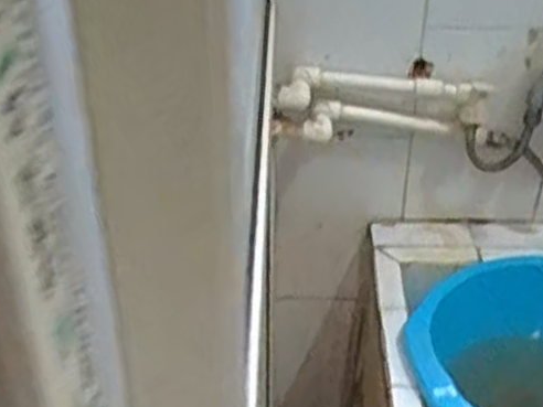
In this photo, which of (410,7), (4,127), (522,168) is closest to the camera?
(4,127)

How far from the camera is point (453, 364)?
1155 mm

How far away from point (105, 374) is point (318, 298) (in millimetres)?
1228

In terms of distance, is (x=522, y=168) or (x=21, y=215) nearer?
(x=21, y=215)

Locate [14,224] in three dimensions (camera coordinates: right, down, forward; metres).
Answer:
(-0.056, 0.005, 0.188)

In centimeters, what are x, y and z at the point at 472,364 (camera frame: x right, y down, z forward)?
(28.3, 22.6, 115.6)

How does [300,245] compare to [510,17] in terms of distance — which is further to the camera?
[300,245]

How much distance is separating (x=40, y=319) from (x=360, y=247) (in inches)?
48.27

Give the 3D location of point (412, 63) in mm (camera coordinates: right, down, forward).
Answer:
(199, -195, 1211)

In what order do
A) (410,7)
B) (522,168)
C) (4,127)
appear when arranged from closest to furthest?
(4,127)
(410,7)
(522,168)

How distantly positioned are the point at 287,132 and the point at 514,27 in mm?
352

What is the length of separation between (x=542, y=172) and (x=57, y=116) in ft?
3.88

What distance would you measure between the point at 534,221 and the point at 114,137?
1185 mm

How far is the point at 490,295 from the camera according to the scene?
119.1cm

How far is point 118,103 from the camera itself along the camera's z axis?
25.8 centimetres

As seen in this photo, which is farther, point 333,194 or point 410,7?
point 333,194

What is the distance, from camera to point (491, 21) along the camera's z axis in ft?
3.94

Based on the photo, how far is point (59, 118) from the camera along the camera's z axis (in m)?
0.22

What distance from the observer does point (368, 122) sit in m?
1.25

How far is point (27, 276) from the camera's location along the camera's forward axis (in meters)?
0.20

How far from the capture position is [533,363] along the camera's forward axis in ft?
3.76

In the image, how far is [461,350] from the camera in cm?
115.7

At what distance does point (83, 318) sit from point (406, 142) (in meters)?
1.07
